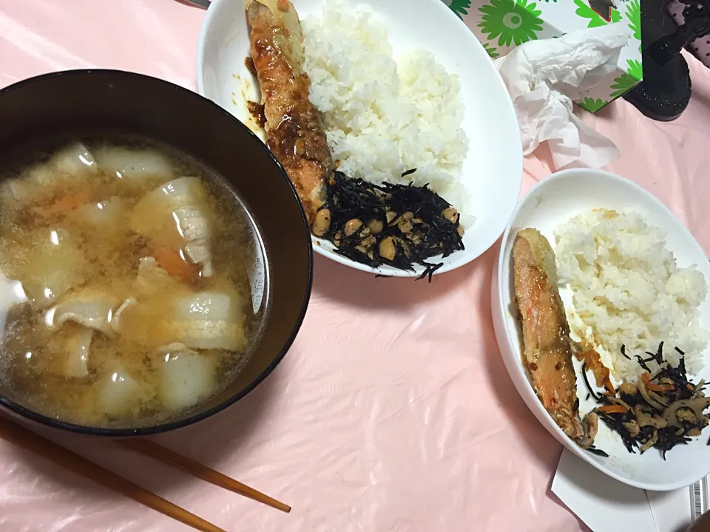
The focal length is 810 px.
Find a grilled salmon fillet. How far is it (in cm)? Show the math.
Pixel: (546, 334)
Edges: (523, 230), (580, 445)
Size in the image = √((580 − 523)² + (445 − 230)²) = 222 px
True size ≈ 14.2 cm
Distance = focal length × true size / size in the image = 810 × 14.2 / 222 = 51.8 cm
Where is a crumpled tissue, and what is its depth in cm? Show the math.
Pixel: (558, 88)
Edges: (556, 166), (568, 33)
Size in the image = √((568 − 556)² + (166 − 33)²) = 134 px
True size ≈ 9.9 cm
Distance = focal length × true size / size in the image = 810 × 9.9 / 134 = 59.8 cm
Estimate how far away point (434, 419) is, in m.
0.511
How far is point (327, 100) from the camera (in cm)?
53.5
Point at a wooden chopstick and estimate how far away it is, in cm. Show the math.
Pixel: (200, 471)
Edges: (123, 440), (290, 510)
Size in the image = √((290 − 123)² + (510 − 440)²) = 181 px
True size ≈ 9.9 cm
Distance = focal length × true size / size in the image = 810 × 9.9 / 181 = 44.3 cm
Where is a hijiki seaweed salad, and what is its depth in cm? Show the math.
Pixel: (390, 223)
Edges: (317, 217), (461, 238)
Size in the image = √((461 − 317)² + (238 − 217)²) = 146 px
True size ≈ 9.4 cm
Distance = focal length × true size / size in the image = 810 × 9.4 / 146 = 52.2 cm
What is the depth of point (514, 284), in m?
0.535
